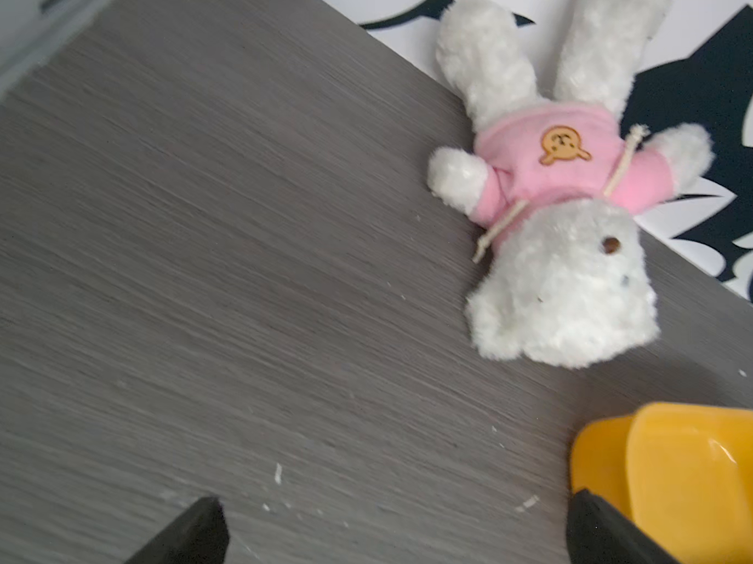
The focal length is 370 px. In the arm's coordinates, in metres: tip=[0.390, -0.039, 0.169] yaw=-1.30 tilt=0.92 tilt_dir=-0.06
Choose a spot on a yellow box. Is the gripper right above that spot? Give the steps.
Yellow box: at (713, 478)
Going straight down, the gripper lands at: (293, 491)
Gap right in the image ≈ 0.393 m
Gap up in the image ≈ 0.001 m
Image right, in the arm's axes = (cos(yaw), sin(yaw)) = (cos(-1.30), sin(-1.30)) = (0.267, -0.964)
Image up, in the arm's axes = (-sin(yaw), cos(yaw)) = (0.964, 0.267)
Move = gap right × image right + gap up × image up = 0.393 × (0.267, -0.964) + 0.001 × (0.964, 0.267) = (0.106, -0.379) m
Goal = tip + move = (0.390, -0.039) + (0.106, -0.379) = (0.496, -0.418) m
Length of the move = √(0.106² + (-0.379)²) = 0.394 m
Lined up (within 0.02 m)? 0.394 ≥ 0.02, so no
